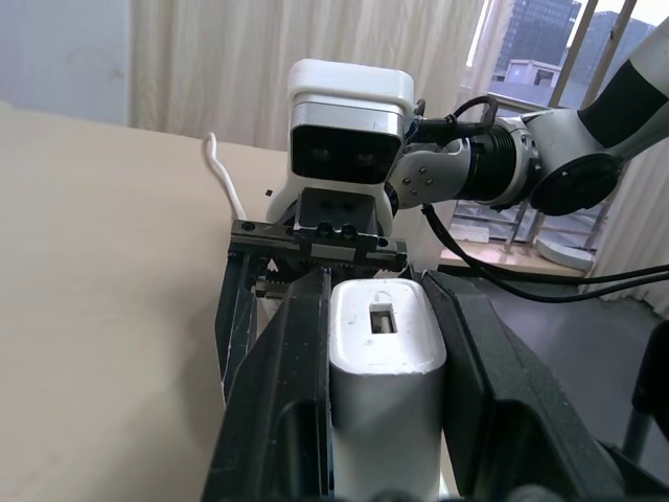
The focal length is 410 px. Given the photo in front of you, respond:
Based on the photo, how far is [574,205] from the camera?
0.296m

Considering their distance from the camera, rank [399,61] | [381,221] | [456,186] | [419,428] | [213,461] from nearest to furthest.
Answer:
[213,461] → [419,428] → [381,221] → [456,186] → [399,61]

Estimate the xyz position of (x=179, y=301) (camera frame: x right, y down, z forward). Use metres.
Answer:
(-0.088, 0.028, 0.231)

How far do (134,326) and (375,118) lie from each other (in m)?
0.155

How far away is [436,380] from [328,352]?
2.0 centimetres

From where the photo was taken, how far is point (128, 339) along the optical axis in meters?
0.195

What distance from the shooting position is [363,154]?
0.491 ft

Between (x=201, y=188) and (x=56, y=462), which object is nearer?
(x=56, y=462)

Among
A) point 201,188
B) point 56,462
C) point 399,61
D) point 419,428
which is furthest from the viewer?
point 399,61

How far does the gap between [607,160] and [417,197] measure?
127 millimetres

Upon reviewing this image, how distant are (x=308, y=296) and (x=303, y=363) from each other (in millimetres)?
20

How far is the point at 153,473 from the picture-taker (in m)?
0.138

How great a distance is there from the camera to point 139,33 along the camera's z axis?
3.997 ft

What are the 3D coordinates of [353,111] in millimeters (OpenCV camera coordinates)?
(6, -47, 138)

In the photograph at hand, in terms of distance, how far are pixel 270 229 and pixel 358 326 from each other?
0.101 meters

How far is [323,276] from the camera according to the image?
0.093 meters

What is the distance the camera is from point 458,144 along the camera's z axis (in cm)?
27.6

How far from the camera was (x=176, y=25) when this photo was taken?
3.815ft

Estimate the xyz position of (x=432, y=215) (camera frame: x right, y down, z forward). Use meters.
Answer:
(0.074, -0.028, 0.317)

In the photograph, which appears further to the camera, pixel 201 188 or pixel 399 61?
pixel 399 61

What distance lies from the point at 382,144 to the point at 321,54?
110.9 centimetres

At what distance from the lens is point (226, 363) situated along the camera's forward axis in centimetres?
14.5

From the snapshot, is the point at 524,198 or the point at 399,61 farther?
the point at 399,61
